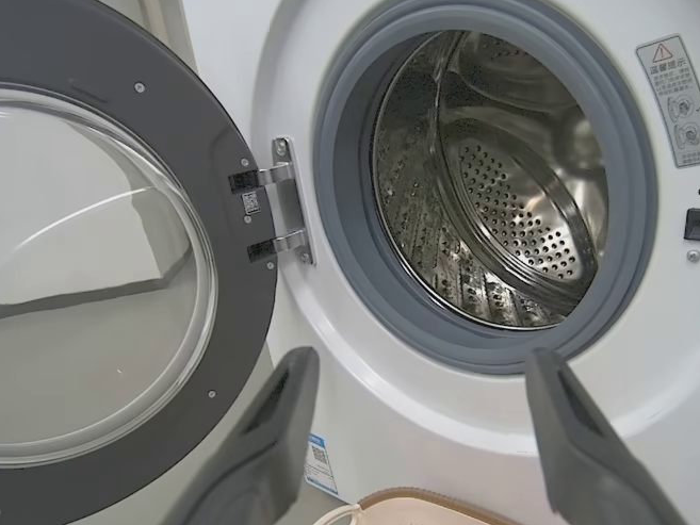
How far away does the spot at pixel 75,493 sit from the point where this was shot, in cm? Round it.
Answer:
Measured from the camera, the spot at pixel 75,493 is 49 cm away.
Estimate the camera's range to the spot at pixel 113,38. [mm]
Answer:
In camera coordinates, the spot at pixel 113,38 has a depth of 470 mm.
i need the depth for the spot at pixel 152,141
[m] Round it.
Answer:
The distance from the camera to the spot at pixel 152,141 is 0.50 m.
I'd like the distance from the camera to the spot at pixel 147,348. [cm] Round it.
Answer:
The depth of the spot at pixel 147,348 is 52 cm.
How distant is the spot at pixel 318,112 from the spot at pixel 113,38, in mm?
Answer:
The 3D distance between the spot at pixel 113,38 and the spot at pixel 318,112 comes to 182 mm.
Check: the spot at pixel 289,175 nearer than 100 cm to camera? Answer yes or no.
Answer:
yes
